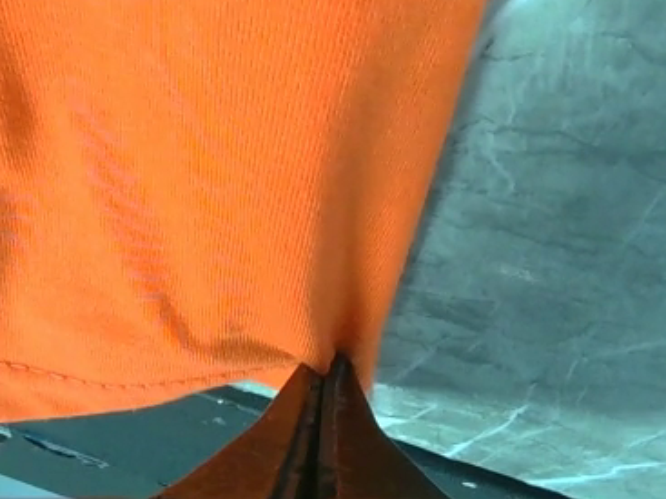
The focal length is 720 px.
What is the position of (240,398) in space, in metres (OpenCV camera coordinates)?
(-0.022, 0.036, 0.172)

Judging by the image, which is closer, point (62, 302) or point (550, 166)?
point (550, 166)

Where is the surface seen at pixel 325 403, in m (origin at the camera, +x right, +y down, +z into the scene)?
(-0.001, 0.025, 0.115)

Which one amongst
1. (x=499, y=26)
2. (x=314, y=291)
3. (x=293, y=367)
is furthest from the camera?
(x=293, y=367)

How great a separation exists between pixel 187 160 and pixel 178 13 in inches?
0.91

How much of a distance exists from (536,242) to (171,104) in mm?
57

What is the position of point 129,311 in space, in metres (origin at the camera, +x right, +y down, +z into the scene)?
(-0.039, 0.012, 0.138)

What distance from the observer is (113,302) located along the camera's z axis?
0.137m

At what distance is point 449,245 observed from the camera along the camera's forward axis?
115mm

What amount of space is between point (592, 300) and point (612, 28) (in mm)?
48

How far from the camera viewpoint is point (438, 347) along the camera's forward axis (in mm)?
136

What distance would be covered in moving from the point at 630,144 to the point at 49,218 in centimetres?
9.5

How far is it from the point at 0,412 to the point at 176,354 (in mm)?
56

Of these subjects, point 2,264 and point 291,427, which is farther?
point 2,264

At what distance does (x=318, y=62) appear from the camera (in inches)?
3.49

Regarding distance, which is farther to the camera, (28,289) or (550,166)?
(28,289)

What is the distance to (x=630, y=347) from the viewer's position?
0.119 metres

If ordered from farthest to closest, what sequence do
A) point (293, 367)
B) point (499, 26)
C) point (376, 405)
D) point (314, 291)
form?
point (376, 405) → point (293, 367) → point (314, 291) → point (499, 26)

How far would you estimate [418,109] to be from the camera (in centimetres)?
9.3

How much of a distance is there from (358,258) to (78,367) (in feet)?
0.245

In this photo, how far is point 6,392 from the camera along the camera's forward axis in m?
0.163

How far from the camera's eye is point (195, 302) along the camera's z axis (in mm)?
130

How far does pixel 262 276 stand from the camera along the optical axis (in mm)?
119
